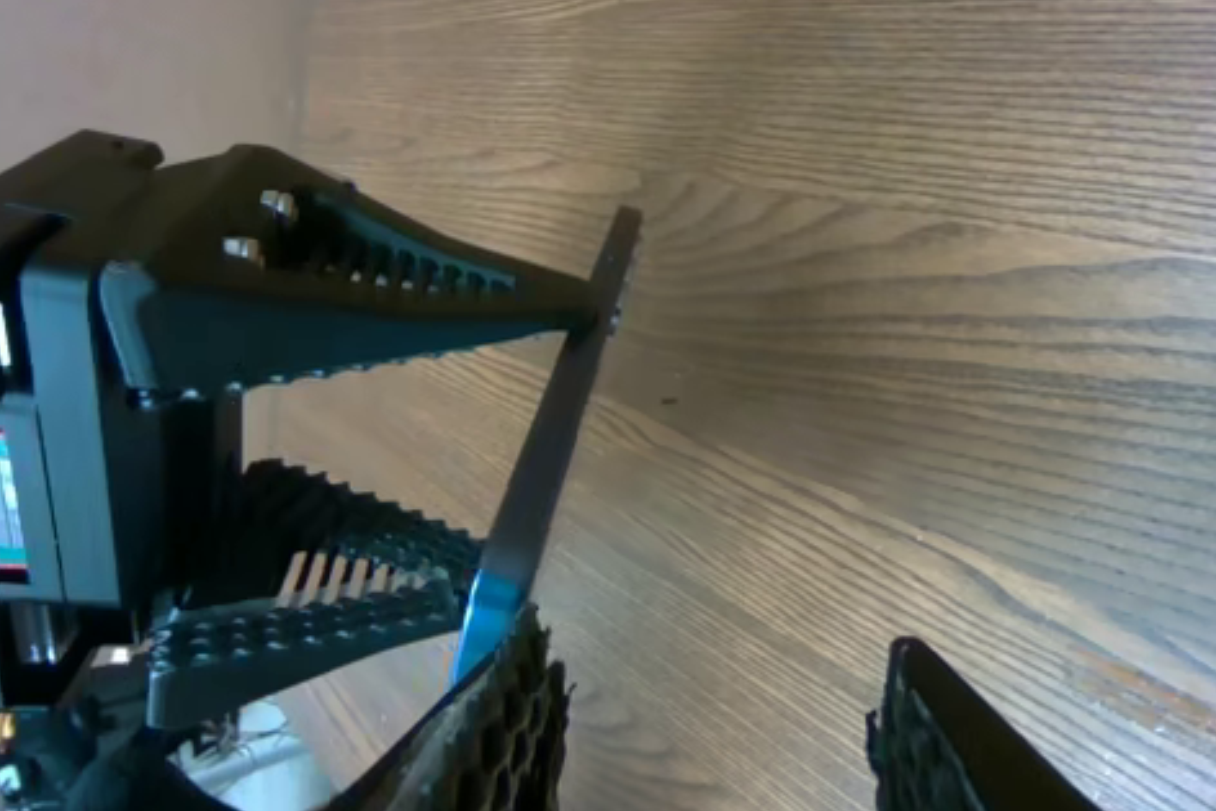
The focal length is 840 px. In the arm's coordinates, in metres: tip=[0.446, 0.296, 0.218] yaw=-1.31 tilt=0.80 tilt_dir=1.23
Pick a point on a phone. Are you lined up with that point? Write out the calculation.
Phone: pixel (537, 490)
Where the gripper would land if it went straight down: (1194, 477)
Gap right in the image ≈ -0.046 m
Gap up in the image ≈ 0.015 m
Image right, in the arm's axes = (cos(yaw), sin(yaw)) = (cos(-1.31), sin(-1.31)) = (0.258, -0.966)
Image up, in the arm's axes = (-sin(yaw), cos(yaw)) = (0.966, 0.258)
Move = gap right × image right + gap up × image up = -0.046 × (0.258, -0.966) + 0.015 × (0.966, 0.258) = (0.003, 0.048) m
Goal = tip + move = (0.446, 0.296) + (0.003, 0.048) = (0.449, 0.344) m
Distance to move = √(0.003² + 0.048²) = 0.048 m
Lined up (within 0.02 m)? 0.048 ≥ 0.02, so no
